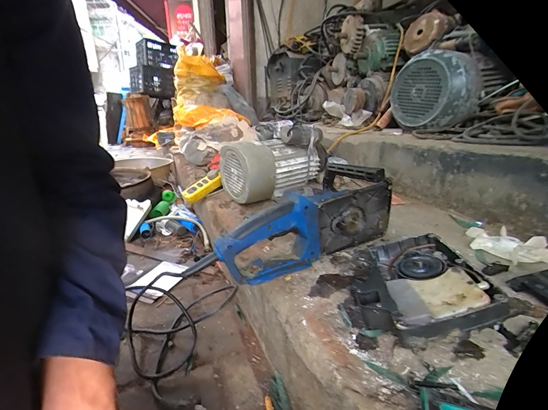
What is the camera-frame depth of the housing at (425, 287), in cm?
40.9
